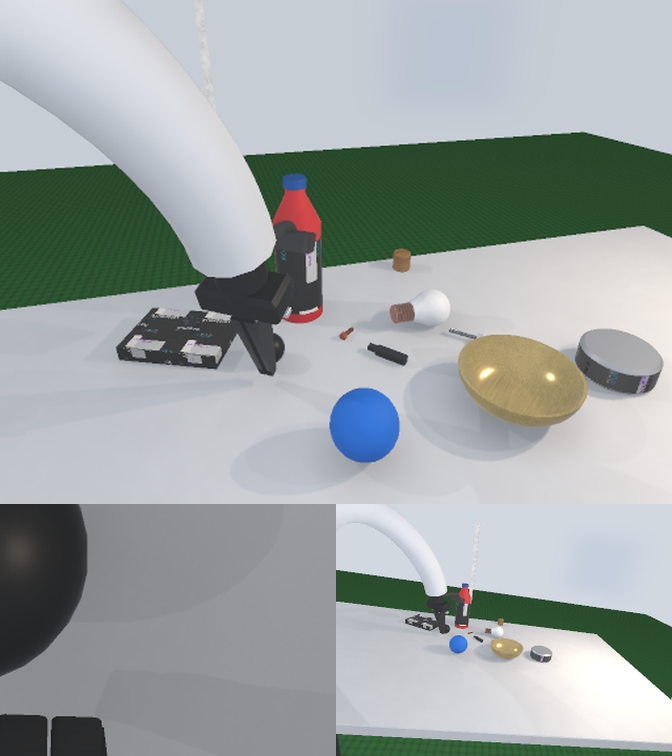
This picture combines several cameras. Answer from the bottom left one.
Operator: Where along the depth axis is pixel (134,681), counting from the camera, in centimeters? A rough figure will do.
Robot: 15 centimeters.
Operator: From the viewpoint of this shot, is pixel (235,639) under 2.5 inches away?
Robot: No.
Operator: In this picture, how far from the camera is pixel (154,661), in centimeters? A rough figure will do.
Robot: 15 centimeters.
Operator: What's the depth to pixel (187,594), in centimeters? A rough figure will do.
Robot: 15 centimeters.
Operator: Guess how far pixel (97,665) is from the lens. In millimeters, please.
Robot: 151 millimeters.
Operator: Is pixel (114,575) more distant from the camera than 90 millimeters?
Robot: Yes.
